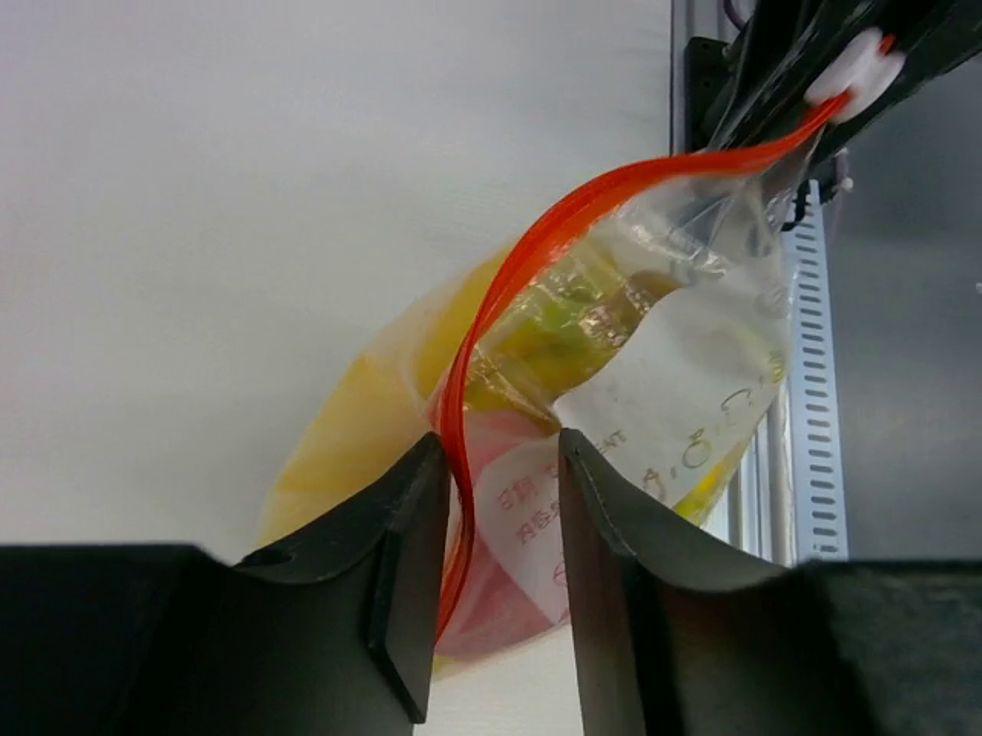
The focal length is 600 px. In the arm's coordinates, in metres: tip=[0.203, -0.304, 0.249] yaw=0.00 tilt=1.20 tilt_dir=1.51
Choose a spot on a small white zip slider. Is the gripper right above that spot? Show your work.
Small white zip slider: at (864, 69)
Going straight down, the gripper lands at: (499, 449)
Error right in the picture ≈ 0.067 m
Error up in the picture ≈ 0.068 m
Picture right, in the arm's axes = (cos(yaw), sin(yaw)) = (cos(0.00), sin(0.00)) = (1.000, 0.000)
Picture up, in the arm's axes = (-sin(yaw), cos(yaw)) = (0.000, 1.000)
Move = error right × picture right + error up × picture up = 0.067 × (1.000, 0.000) + 0.068 × (0.000, 1.000) = (0.067, 0.068) m
Goal = tip + move = (0.203, -0.304) + (0.067, 0.068) = (0.270, -0.236) m
Length of the move = √(0.067² + 0.068²) = 0.095 m
Lined up (within 0.02 m)? 0.095 ≥ 0.02, so no
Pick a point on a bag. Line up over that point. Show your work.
Bag: at (629, 325)
Going straight down, the gripper lands at: (499, 449)
Error right in the picture ≈ 0.032 m
Error up in the picture ≈ 0.031 m
Picture right, in the arm's axes = (cos(yaw), sin(yaw)) = (cos(0.00), sin(0.00)) = (1.000, 0.000)
Picture up, in the arm's axes = (-sin(yaw), cos(yaw)) = (0.000, 1.000)
Move = error right × picture right + error up × picture up = 0.032 × (1.000, 0.000) + 0.031 × (0.000, 1.000) = (0.032, 0.031) m
Goal = tip + move = (0.203, -0.304) + (0.032, 0.031) = (0.235, -0.273) m
Length of the move = √(0.032² + 0.031²) = 0.045 m
Lined up before the move (within 0.02 m)? 0.045 ≥ 0.02, so no
